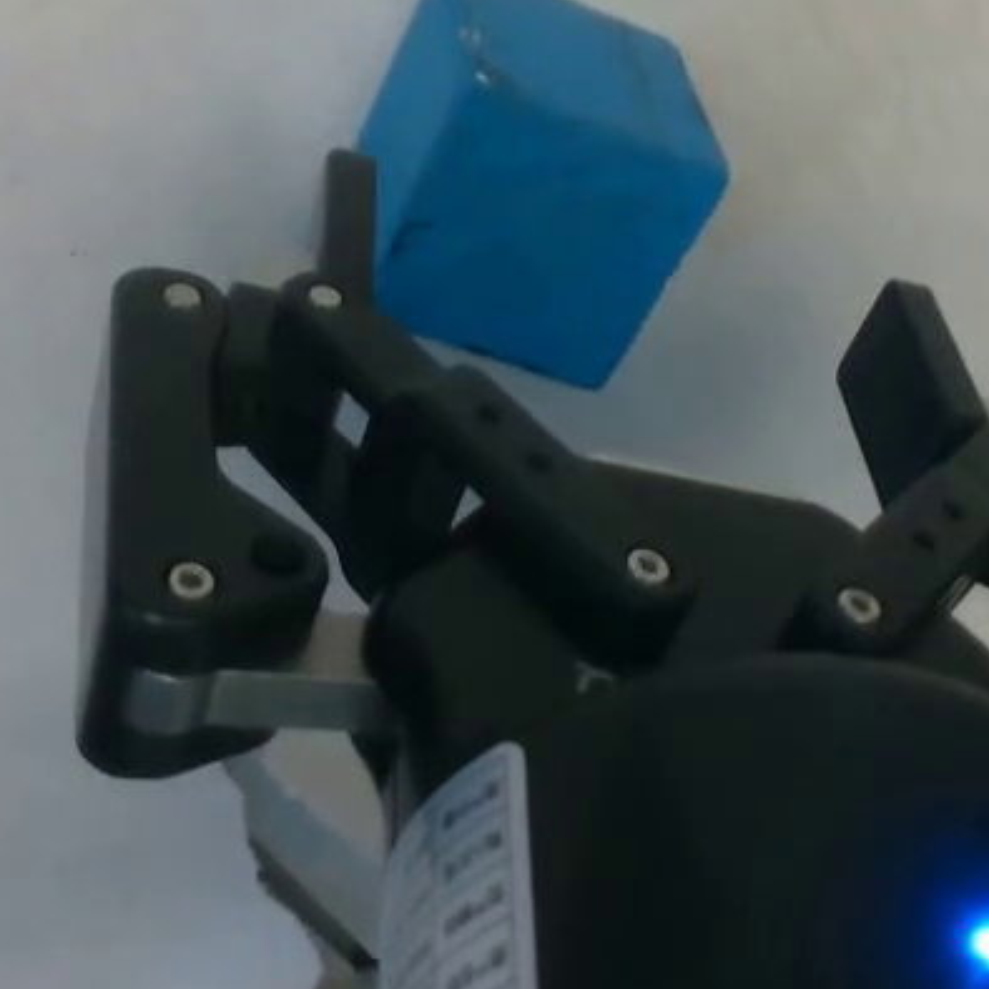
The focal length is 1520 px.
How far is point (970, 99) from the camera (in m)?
0.300
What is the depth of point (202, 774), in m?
0.419
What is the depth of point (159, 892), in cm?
45.6
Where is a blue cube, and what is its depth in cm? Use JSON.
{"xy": [540, 136], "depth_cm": 24.0}
